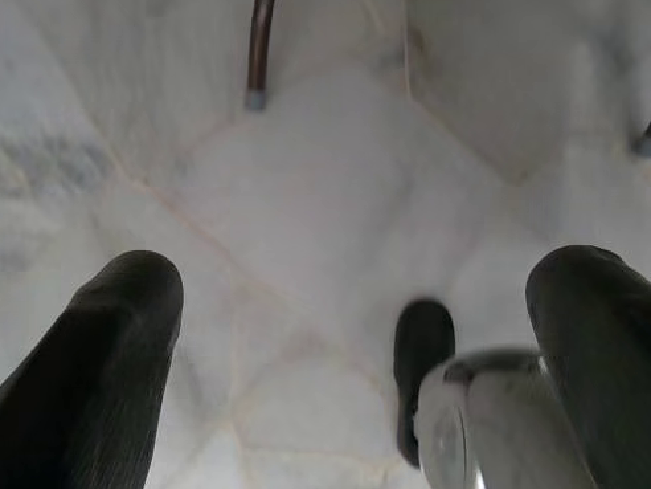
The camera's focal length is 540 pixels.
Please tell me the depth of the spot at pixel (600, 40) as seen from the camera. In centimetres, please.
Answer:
65.3 centimetres.
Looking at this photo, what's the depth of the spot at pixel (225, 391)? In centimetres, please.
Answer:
62.5 centimetres.
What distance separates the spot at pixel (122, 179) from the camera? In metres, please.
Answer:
0.636 metres.
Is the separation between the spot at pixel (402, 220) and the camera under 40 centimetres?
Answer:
No.
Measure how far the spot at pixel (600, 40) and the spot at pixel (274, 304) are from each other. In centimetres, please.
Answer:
50.8 centimetres.
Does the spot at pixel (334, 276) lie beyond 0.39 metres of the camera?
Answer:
Yes.
